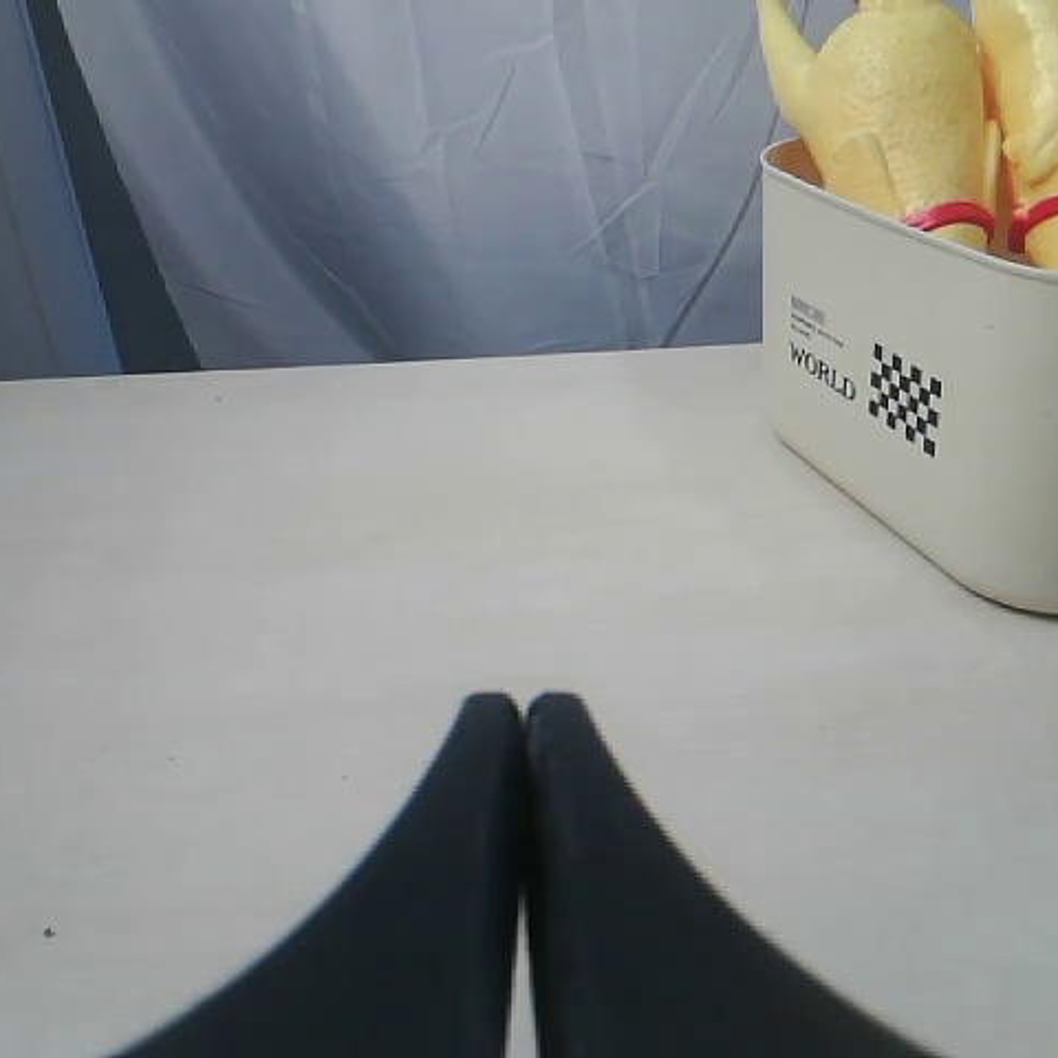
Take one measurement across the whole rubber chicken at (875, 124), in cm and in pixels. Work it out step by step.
Actual size ≈ 8.8 cm
Endpoints: (792, 124), (995, 124)
Size in the image = 995 - 792 = 203 px
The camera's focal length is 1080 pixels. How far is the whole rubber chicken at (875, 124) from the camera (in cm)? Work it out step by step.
Depth = focal length · actual size / size in the image = 1080 · 8.8 / 203 = 46.8 cm
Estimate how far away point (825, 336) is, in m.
0.50
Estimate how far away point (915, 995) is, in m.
0.30
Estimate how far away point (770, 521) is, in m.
0.52
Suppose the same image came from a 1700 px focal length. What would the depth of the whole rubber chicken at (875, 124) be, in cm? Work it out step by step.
Depth = focal length · actual size / size in the image = 1700 · 8.8 / 203 = 73.7 cm
